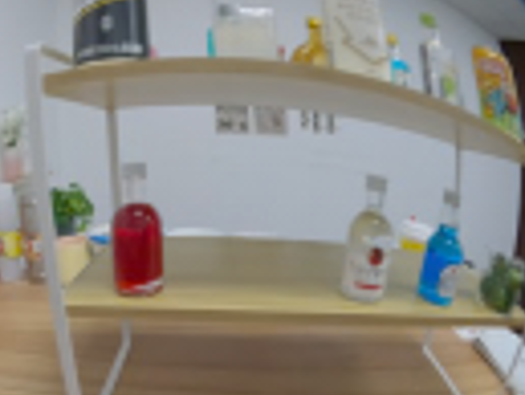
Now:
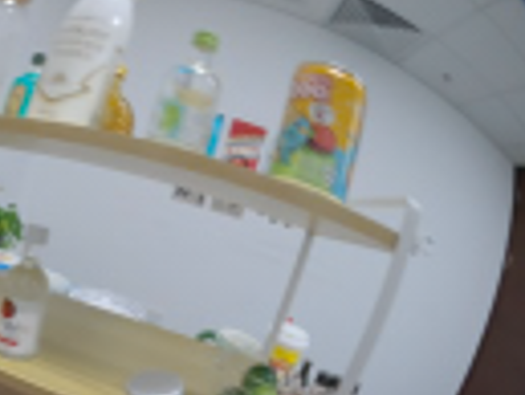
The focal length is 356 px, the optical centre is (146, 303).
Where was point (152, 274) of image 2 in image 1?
[220, 210]
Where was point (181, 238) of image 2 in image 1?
[236, 167]
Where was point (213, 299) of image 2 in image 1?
[284, 217]
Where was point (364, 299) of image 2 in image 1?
[416, 184]
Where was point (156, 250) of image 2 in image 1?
[217, 186]
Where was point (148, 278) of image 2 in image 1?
[217, 215]
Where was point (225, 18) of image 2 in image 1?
out of view
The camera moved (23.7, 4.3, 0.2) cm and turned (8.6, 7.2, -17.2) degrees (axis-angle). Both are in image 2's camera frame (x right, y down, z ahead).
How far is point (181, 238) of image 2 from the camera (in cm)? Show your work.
Match in image 1: (236, 167)
Lens distortion: too large to triangulate
Depth ≈ 203.0 cm
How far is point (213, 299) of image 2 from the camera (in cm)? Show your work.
Match in image 1: (284, 217)
Lens distortion: too large to triangulate
Depth ≈ 208.5 cm
